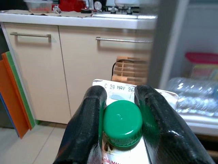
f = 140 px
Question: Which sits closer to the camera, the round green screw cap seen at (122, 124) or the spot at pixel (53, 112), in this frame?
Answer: the round green screw cap seen at (122, 124)

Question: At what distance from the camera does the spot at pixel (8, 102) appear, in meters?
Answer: 0.806 meters

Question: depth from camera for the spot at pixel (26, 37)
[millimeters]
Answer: 682 millimeters

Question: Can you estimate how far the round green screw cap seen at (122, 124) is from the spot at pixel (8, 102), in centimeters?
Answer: 95.0 centimeters

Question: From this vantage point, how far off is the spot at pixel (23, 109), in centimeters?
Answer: 90.2 centimeters

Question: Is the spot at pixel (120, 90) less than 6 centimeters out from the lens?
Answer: nope

